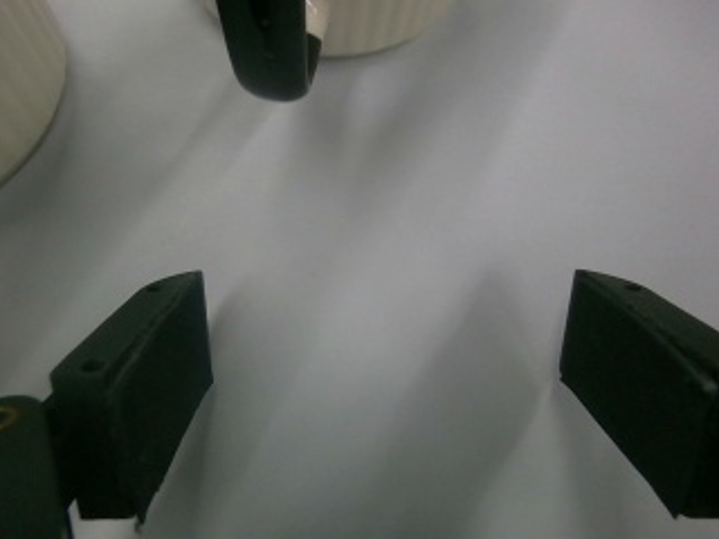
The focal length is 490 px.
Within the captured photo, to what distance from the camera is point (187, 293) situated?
0.08 m

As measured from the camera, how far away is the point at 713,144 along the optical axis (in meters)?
0.14

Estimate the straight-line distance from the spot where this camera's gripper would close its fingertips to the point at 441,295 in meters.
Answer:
0.01

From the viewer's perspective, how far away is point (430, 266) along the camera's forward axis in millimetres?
117

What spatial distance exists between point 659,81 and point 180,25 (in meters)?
0.14

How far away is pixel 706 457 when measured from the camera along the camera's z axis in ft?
0.21

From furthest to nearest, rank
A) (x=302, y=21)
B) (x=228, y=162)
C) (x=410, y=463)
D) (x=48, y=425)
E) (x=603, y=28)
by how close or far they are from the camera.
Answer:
1. (x=603, y=28)
2. (x=228, y=162)
3. (x=410, y=463)
4. (x=302, y=21)
5. (x=48, y=425)

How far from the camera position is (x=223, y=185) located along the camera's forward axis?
0.12 meters

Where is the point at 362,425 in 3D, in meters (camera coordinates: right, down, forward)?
(0.001, 0.033, 0.103)

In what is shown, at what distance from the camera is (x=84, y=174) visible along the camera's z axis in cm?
11.6

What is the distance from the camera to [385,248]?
118 millimetres

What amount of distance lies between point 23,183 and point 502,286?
4.64 inches

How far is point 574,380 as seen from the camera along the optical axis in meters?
0.10

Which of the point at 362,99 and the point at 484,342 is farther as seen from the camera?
the point at 362,99

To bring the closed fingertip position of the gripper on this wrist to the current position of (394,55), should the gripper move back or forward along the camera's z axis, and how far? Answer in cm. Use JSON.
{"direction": "forward", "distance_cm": 2.6}

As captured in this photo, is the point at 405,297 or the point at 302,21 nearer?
the point at 302,21

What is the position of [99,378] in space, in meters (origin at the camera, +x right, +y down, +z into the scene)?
(-0.032, 0.014, 0.059)

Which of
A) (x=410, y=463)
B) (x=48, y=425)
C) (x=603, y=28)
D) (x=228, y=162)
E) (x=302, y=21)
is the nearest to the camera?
(x=48, y=425)

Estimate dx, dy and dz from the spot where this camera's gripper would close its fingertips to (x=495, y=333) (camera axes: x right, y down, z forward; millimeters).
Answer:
(26, 8, 0)

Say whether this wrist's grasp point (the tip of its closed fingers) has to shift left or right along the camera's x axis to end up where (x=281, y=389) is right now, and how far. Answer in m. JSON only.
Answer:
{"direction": "left", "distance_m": 0.022}

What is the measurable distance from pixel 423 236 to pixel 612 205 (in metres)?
0.05

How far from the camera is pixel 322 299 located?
0.365 ft

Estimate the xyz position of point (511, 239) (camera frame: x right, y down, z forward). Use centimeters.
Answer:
(3.7, -0.8, 12.2)

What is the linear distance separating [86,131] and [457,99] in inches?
3.87

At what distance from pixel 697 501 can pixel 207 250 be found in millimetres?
99

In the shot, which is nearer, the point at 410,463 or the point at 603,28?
the point at 410,463
